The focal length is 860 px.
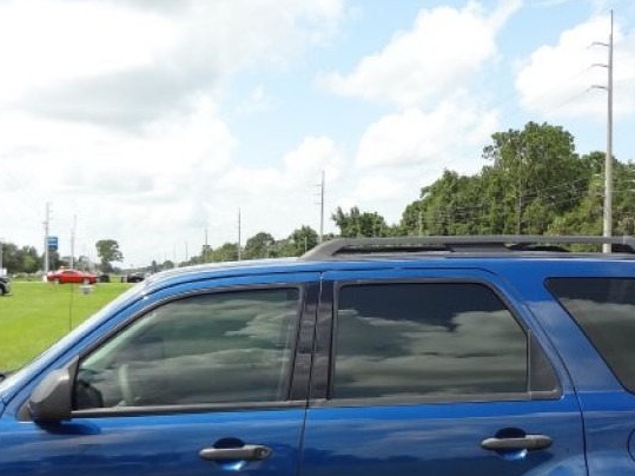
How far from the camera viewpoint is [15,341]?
55.8 feet

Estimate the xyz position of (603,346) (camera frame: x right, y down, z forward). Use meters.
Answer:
(1.10, 0.43, 3.35)

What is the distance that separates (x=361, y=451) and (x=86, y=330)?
3.88ft

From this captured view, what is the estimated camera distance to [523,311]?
3.38 meters

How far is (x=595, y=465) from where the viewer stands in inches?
122

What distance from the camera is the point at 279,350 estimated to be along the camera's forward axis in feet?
10.9

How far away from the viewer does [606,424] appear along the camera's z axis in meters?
3.16

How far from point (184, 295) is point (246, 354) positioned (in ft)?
1.16

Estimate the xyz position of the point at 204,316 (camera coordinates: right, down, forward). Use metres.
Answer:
(-0.45, 0.31, 3.36)

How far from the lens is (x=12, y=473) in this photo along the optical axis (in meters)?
3.01

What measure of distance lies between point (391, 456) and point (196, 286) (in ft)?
3.38

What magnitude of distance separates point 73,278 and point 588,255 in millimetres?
3641

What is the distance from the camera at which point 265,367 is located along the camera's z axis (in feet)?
10.8

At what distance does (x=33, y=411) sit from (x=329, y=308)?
1.19 meters

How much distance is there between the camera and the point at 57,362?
328 centimetres

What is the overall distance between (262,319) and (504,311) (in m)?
0.96

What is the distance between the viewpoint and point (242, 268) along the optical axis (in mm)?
3519

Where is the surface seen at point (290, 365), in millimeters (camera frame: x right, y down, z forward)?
(-105, 495, 3272)
